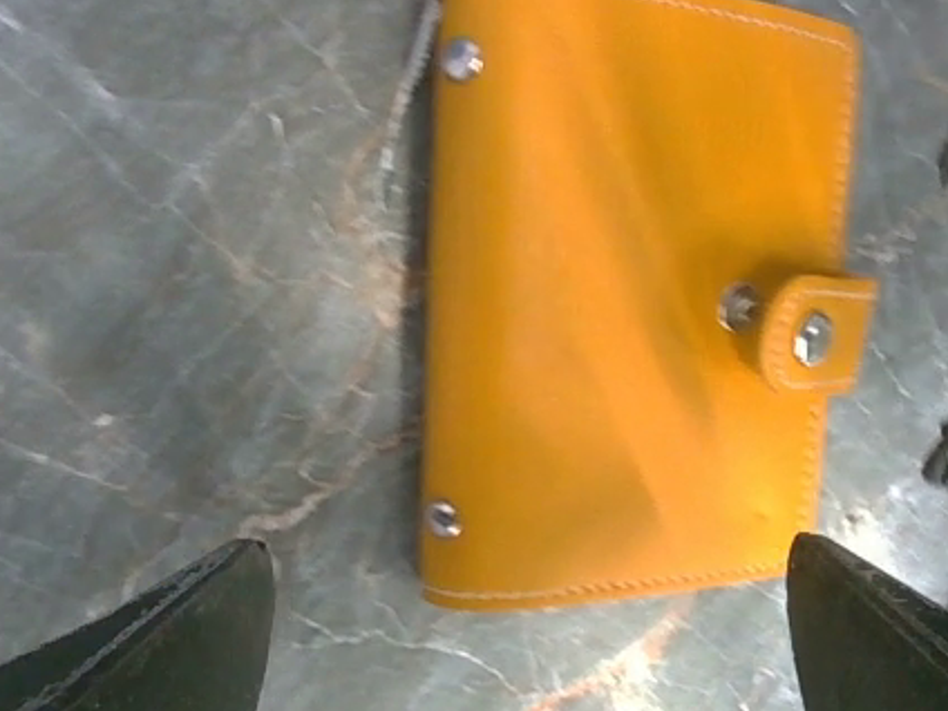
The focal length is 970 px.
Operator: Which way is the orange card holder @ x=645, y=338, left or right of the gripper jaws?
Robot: right
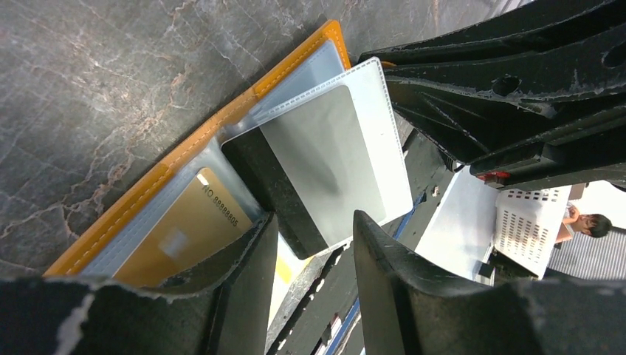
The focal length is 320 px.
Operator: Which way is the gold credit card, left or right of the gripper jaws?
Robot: left
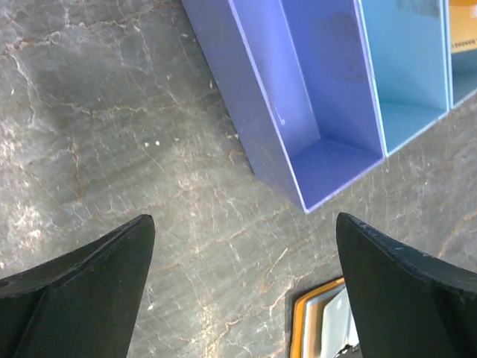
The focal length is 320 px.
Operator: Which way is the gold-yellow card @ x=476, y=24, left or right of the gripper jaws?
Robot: right
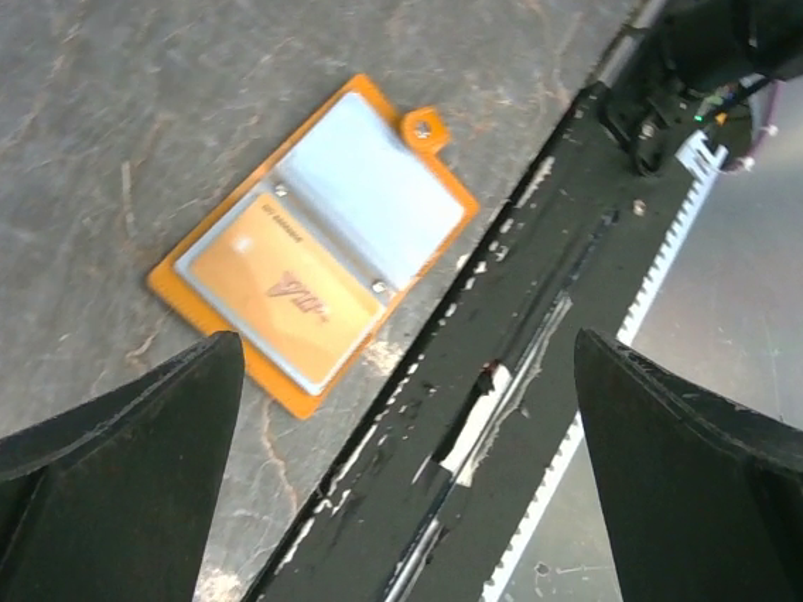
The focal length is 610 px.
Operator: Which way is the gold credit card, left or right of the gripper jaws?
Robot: left
